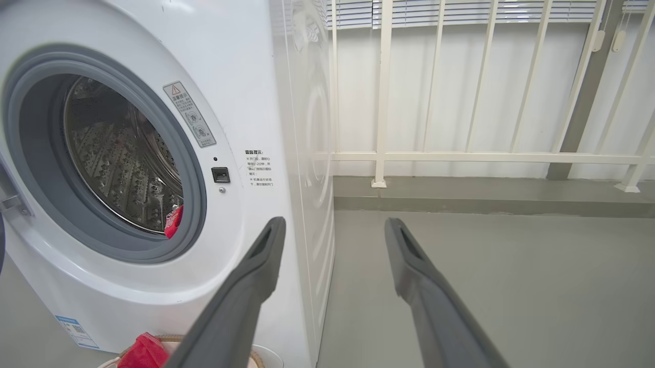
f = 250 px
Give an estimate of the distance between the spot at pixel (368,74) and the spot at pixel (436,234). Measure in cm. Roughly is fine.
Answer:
78 cm
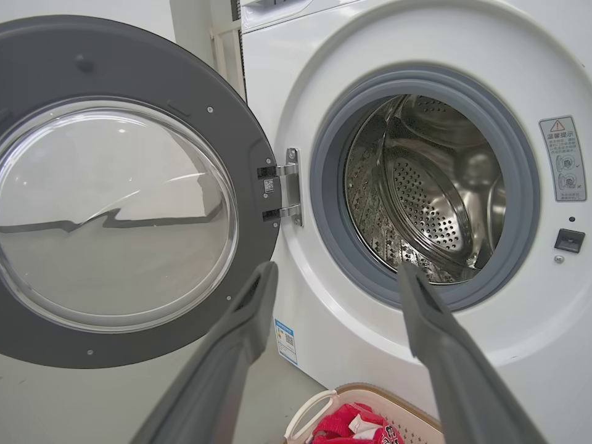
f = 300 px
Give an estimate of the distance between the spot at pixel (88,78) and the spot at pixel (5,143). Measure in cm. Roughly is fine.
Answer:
11 cm
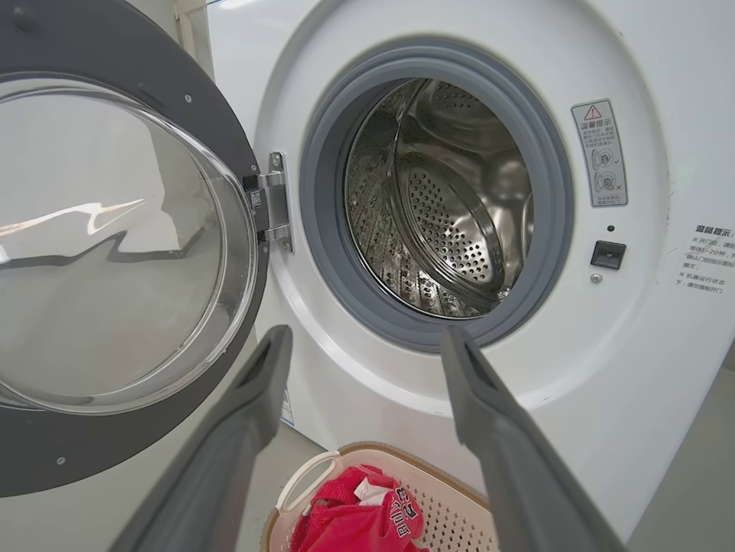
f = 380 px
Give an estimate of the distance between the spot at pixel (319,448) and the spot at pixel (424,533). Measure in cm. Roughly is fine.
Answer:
26 cm
